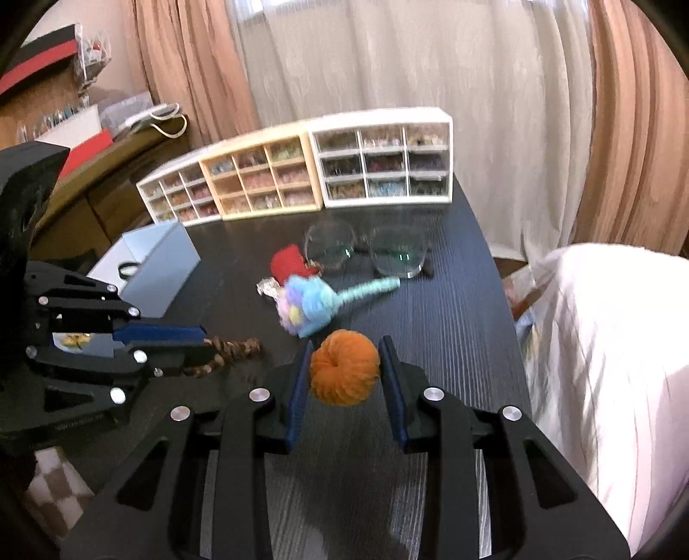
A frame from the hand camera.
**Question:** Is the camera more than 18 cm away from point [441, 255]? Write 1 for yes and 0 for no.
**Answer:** 1

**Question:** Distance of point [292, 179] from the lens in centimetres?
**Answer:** 34.7 cm

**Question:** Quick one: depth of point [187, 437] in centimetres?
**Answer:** 5.4 cm

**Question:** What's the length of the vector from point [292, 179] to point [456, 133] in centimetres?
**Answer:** 66.2 cm

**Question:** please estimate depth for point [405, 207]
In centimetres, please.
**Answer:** 33.5 cm

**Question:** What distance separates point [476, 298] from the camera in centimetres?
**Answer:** 20.7 cm

